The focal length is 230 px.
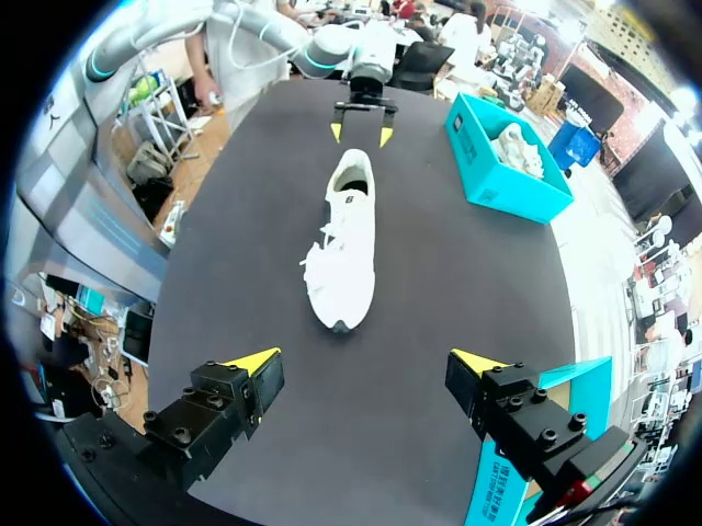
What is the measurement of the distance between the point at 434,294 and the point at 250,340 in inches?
12.84

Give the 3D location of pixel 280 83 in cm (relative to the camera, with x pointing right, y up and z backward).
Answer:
(-34.4, 74.3, -65.1)

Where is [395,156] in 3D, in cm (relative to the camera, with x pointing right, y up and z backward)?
(7.3, 28.4, -52.6)

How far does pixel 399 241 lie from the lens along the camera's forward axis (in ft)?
1.416

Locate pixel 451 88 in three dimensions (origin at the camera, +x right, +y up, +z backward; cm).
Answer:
(77.3, 165.4, -151.4)

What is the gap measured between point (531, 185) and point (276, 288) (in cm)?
57.6

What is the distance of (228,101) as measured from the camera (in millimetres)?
619

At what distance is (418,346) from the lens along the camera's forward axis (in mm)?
362

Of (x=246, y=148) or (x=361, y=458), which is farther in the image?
(x=246, y=148)

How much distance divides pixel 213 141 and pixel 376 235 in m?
2.026

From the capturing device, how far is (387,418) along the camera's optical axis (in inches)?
12.22

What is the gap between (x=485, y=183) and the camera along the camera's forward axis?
434 millimetres

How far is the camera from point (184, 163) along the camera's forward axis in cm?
136.3

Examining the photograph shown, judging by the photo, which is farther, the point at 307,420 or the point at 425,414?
the point at 425,414

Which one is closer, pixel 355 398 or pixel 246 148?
pixel 355 398

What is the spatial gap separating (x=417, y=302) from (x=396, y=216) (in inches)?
7.02

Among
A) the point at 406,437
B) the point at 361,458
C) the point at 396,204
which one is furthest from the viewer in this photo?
the point at 396,204

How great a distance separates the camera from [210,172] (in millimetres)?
441

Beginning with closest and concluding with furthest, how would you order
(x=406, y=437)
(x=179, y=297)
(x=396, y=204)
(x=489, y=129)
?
1. (x=406, y=437)
2. (x=179, y=297)
3. (x=396, y=204)
4. (x=489, y=129)

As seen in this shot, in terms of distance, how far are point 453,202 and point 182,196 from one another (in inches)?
69.95

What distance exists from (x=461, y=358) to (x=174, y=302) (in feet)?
1.519

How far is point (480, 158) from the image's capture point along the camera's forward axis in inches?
17.07

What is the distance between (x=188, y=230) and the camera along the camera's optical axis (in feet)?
1.239
